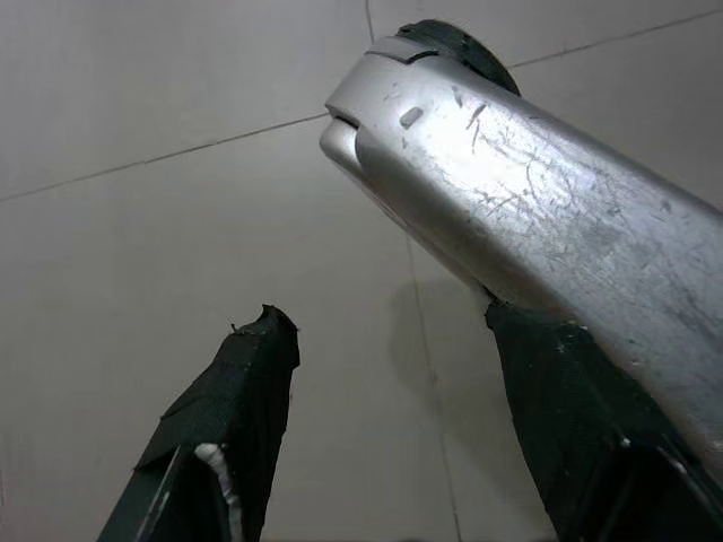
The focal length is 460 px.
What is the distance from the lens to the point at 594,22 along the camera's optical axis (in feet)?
1.465

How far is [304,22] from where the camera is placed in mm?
516

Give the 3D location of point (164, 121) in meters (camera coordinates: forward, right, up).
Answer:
(0.546, -0.238, 0.181)

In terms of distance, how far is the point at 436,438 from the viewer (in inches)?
17.38

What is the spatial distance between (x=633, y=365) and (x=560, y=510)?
4.5 centimetres

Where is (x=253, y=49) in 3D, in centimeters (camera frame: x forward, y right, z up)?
(52.7, -12.8, 25.8)

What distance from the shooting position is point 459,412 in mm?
439

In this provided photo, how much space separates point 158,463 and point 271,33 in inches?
21.86

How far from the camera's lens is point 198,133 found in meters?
0.534

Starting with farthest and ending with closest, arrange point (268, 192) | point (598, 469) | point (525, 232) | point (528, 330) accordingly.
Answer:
point (268, 192)
point (525, 232)
point (528, 330)
point (598, 469)

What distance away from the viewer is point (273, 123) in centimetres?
51.2

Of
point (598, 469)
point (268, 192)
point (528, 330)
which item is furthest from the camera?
point (268, 192)

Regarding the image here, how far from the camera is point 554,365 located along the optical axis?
7.7 centimetres

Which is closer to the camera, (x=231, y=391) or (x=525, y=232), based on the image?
(x=231, y=391)

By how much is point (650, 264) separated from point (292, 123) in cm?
46.0

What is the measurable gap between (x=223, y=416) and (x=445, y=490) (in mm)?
424

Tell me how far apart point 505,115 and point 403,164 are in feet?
0.115

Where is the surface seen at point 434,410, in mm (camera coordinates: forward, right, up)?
(444, 67, -132)

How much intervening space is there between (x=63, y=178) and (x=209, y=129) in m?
0.208

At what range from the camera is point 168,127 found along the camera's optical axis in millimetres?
544

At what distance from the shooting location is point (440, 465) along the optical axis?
439mm

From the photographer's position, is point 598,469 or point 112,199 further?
point 112,199

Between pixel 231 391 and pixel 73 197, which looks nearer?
pixel 231 391
